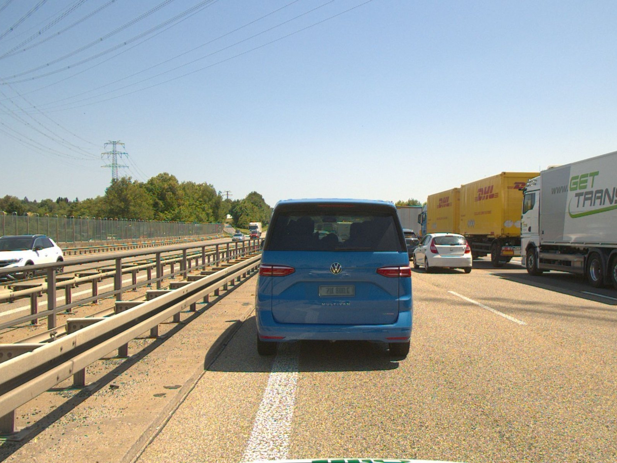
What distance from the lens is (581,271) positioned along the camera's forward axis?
18908 millimetres

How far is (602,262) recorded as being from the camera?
1748 centimetres

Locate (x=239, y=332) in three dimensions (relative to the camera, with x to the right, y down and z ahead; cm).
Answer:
(-103, 144, 939)

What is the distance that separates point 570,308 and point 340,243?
24.2ft

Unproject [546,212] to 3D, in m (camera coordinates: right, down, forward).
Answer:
(8.34, -0.65, 21.53)

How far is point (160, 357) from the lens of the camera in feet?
23.4

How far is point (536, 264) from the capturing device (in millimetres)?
22446

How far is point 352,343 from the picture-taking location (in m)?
8.49

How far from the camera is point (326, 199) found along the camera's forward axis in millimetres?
7484

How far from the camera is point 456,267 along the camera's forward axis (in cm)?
2432

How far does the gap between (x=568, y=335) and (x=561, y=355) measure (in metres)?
1.63

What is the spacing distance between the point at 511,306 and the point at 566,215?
325 inches

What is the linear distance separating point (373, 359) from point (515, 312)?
18.7 feet

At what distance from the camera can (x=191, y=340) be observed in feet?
27.0

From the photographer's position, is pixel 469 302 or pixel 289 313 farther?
pixel 469 302

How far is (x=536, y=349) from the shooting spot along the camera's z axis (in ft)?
26.5

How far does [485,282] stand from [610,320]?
8194mm

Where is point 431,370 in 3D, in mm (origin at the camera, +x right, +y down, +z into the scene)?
(1372, 1474, 6900)

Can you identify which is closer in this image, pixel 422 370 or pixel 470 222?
pixel 422 370

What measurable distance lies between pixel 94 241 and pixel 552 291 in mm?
59565

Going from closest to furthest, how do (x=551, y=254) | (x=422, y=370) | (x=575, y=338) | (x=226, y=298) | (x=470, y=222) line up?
1. (x=422, y=370)
2. (x=575, y=338)
3. (x=226, y=298)
4. (x=551, y=254)
5. (x=470, y=222)

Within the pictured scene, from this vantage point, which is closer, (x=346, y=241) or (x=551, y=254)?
(x=346, y=241)

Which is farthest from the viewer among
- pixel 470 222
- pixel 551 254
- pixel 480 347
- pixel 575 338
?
pixel 470 222
